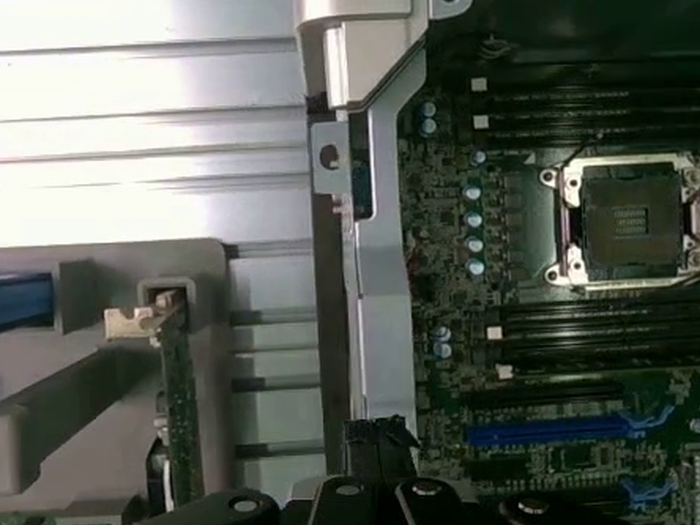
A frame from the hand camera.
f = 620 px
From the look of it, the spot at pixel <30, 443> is 23.0 centimeters from the camera.
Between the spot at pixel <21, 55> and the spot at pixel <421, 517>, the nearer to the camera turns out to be the spot at pixel <421, 517>.
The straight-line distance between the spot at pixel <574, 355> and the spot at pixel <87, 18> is 33.8 centimeters.
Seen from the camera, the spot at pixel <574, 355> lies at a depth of 35.3 centimeters.
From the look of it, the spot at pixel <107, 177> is 35.7 centimeters from the camera.
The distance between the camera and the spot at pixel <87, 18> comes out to 35.0 centimeters.
